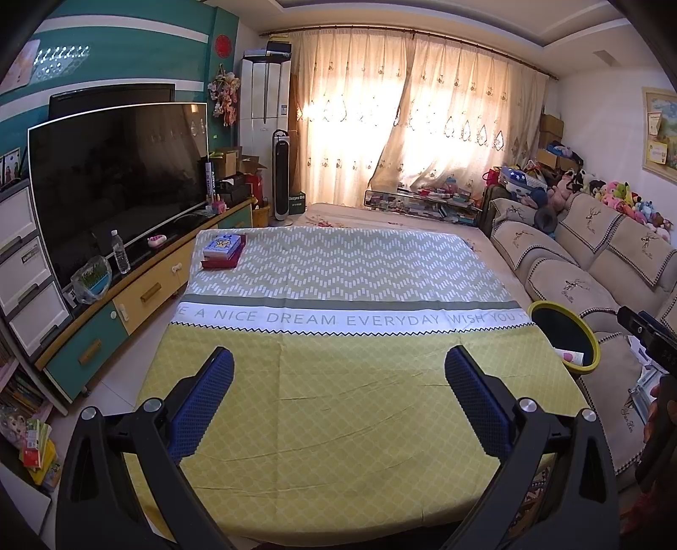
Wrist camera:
<question>the depth at the yellow-green tablecloth at (338,402), in millimetres?</question>
<answer>Somewhere near 251 mm.</answer>
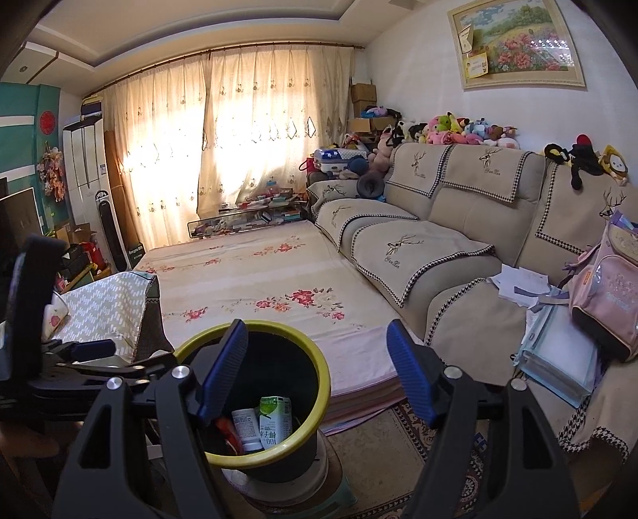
<question>the depth at the point at (456,391), in millimetres?</question>
<answer>Somewhere near 63 mm.</answer>
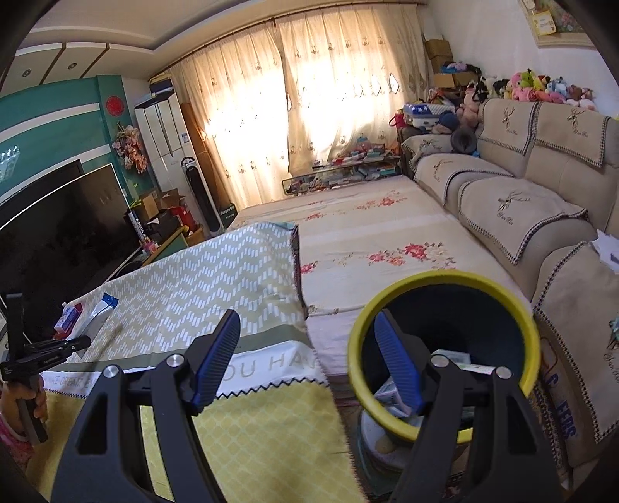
<question>the depth at the point at (141,344), in millimetres?</question>
<answer>Somewhere near 260 mm.</answer>
